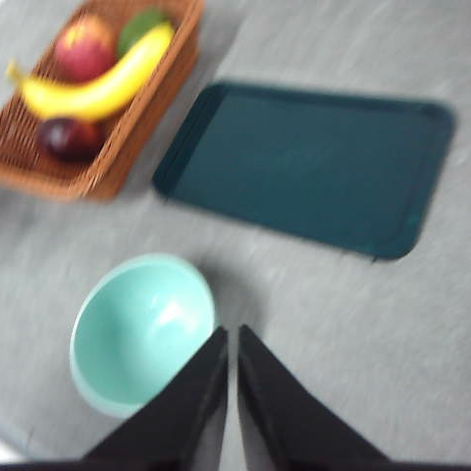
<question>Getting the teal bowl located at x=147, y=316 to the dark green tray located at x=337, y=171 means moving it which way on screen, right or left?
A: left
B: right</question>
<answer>B: right</answer>
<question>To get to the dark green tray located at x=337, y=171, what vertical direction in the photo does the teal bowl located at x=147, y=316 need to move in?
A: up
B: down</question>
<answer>A: up</answer>
